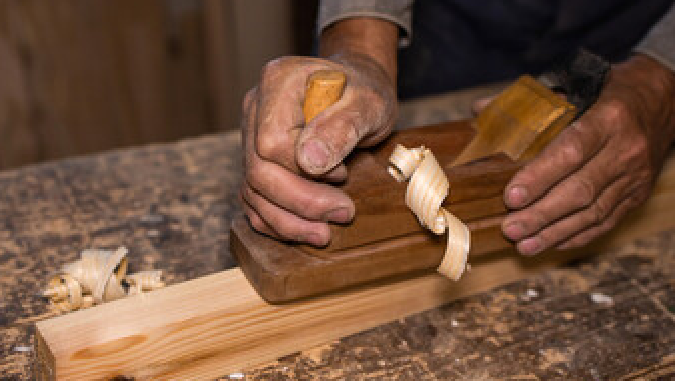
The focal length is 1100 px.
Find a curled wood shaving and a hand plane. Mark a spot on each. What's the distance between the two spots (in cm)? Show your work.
Curled wood shaving: at (431, 203), depth ≈ 60.2 cm
Hand plane: at (383, 195), depth ≈ 60.9 cm
Difference in the image plane ≈ 2.6 cm
Depth difference = 60.9 − 60.2 = 0.7 cm
Distance = √(difference in the image plane² + depth difference²) = √(2.6² + 0.7²) = 2.7 cm
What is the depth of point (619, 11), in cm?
91.0
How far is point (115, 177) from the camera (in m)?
0.77
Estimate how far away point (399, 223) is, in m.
0.62
